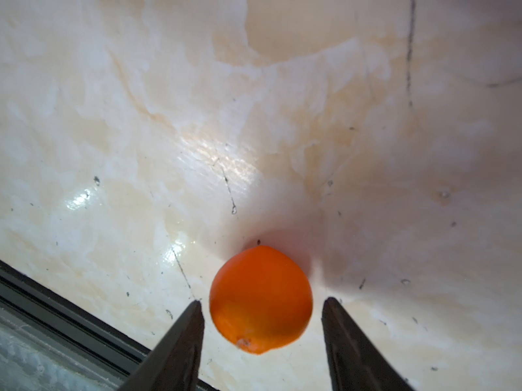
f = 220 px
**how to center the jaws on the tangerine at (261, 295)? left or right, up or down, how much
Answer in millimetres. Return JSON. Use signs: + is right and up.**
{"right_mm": -1, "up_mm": 17}

